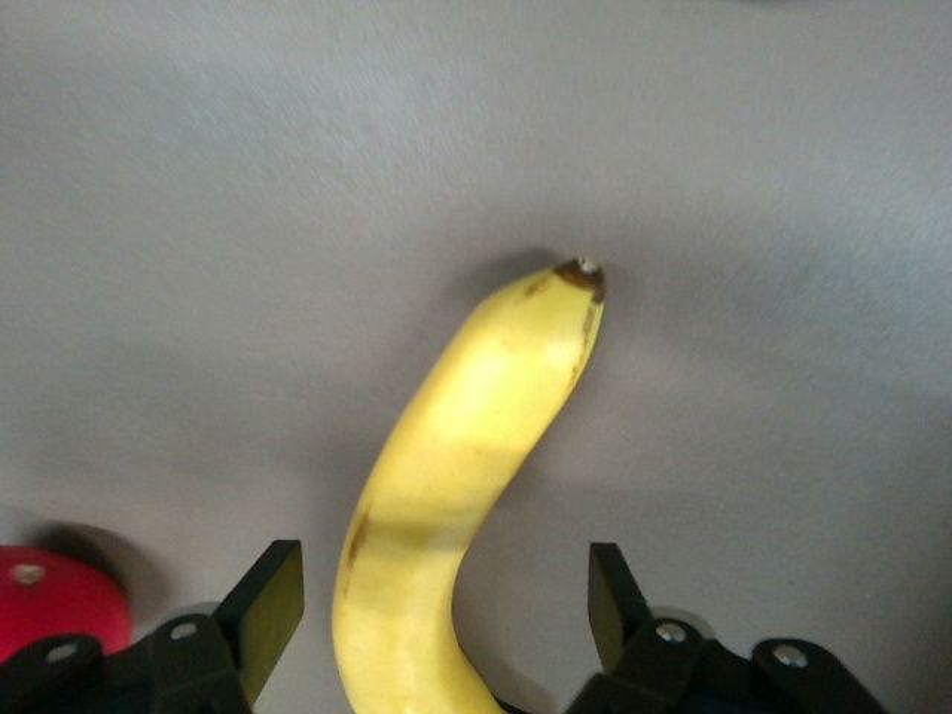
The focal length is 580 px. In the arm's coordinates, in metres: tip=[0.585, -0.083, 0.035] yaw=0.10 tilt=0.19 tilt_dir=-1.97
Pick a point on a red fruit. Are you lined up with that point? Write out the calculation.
Red fruit: pixel (46, 594)
Spot straight below the gripper: (447, 568)
Error right in the image ≈ -0.134 m
Error up in the image ≈ -0.018 m
Image right, in the arm's axes = (cos(yaw), sin(yaw)) = (cos(0.10), sin(0.10)) = (0.995, 0.100)
Image up, in the arm's axes = (-sin(yaw), cos(yaw)) = (-0.100, 0.995)
Move = error right × image right + error up × image up = -0.134 × (0.995, 0.100) + (-0.018) × (-0.100, 0.995) = (-0.132, -0.031) m
Target = tip + move = (0.585, -0.083) + (-0.132, -0.031) = (0.453, -0.114) m
Distance to move = √((-0.132)² + (-0.031)²) = 0.136 m
Lined up (within 0.02 m)? 0.136 ≥ 0.02, so no
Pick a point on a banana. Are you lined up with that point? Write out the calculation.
Banana: pixel (478, 433)
Spot straight below the gripper: (447, 568)
Error right in the image ≈ 0.010 m
Error up in the image ≈ 0.044 m
Image right, in the arm's axes = (cos(yaw), sin(yaw)) = (cos(0.10), sin(0.10)) = (0.995, 0.100)
Image up, in the arm's axes = (-sin(yaw), cos(yaw)) = (-0.100, 0.995)
Move = error right × image right + error up × image up = 0.010 × (0.995, 0.100) + 0.044 × (-0.100, 0.995) = (0.006, 0.045) m
Target = tip + move = (0.585, -0.083) + (0.006, 0.045) = (0.591, -0.038) m
Distance to move = √(0.006² + 0.045²) = 0.045 m
Lined up (within 0.02 m)? 0.045 ≥ 0.02, so no
